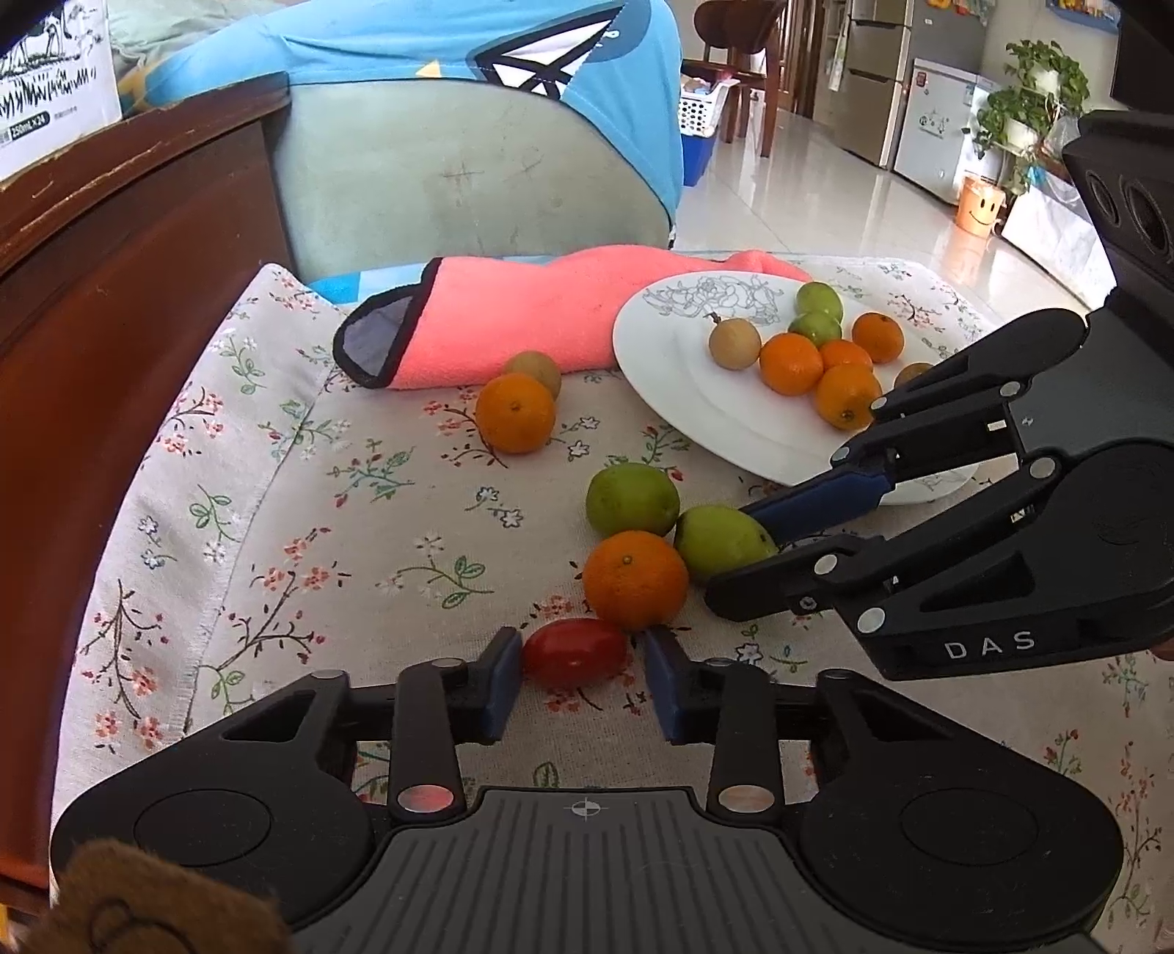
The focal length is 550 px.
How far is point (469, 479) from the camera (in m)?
0.221
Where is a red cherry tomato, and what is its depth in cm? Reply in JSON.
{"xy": [574, 652], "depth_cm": 15.4}
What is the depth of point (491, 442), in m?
0.224
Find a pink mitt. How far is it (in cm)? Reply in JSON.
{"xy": [514, 311], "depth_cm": 26.7}
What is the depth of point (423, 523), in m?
0.205
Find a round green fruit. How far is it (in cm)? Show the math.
Location: (632, 498)
Opposite edges: (584, 500), (679, 498)
Size in pixels = sqrt((679 - 584)^2 + (500 - 498)^2) = 95 px
Actual size ≈ 3.3 cm
Distance = focal length * actual size / size in pixels = 550 * 3.3 / 95 = 19.1 cm
